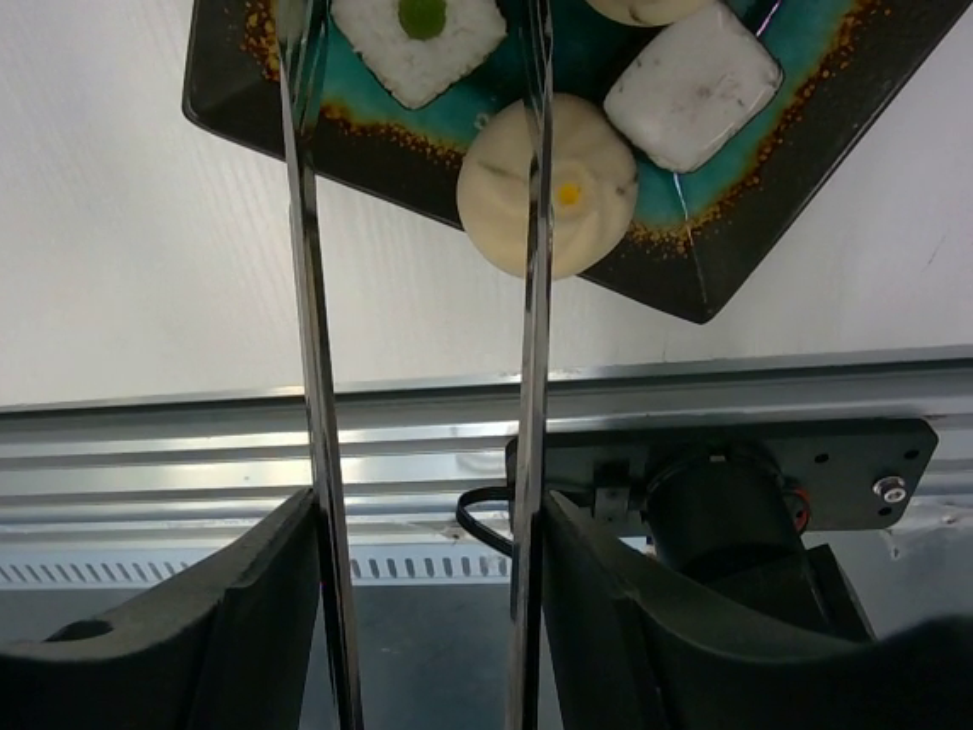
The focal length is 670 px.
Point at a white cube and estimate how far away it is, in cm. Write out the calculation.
Location: (703, 77)
Endpoints: (649, 44), (737, 132)
Span in pixels = √((737 - 649)² + (132 - 44)²) = 124 px
Real span ≈ 3.8 cm
Depth = focal length × real span / span in pixels = 670 × 3.8 / 124 = 20.5 cm
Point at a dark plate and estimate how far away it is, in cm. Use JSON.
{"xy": [706, 225], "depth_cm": 23.9}
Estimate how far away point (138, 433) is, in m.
0.350
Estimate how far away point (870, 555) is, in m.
0.369
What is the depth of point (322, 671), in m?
0.485
